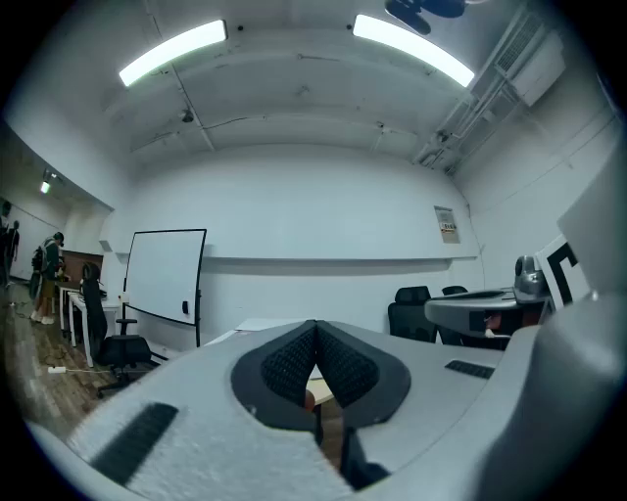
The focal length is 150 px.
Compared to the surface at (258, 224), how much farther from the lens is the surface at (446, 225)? About 0.23 metres.
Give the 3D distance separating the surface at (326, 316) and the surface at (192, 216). Best guess: 1.85 metres.
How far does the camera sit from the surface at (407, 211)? Its depth is about 1.63 metres.
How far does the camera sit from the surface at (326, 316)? 1.38 metres from the camera.
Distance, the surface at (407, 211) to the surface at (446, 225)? Approximately 0.73 metres.
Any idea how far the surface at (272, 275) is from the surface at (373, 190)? approx 1.53 metres
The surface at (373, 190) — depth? Somewhere near 1.67 metres.
